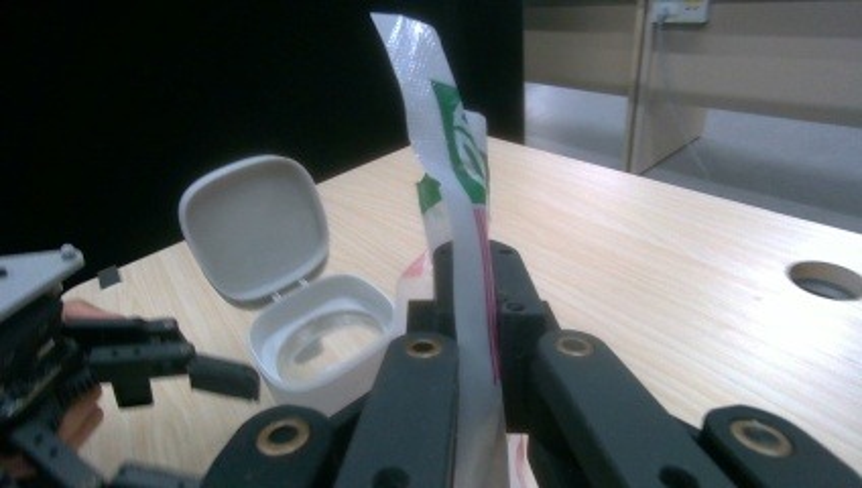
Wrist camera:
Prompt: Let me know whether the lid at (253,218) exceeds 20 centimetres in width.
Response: no

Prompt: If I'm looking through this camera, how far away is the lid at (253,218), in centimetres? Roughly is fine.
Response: The estimated depth of the lid at (253,218) from the camera is 24 centimetres.

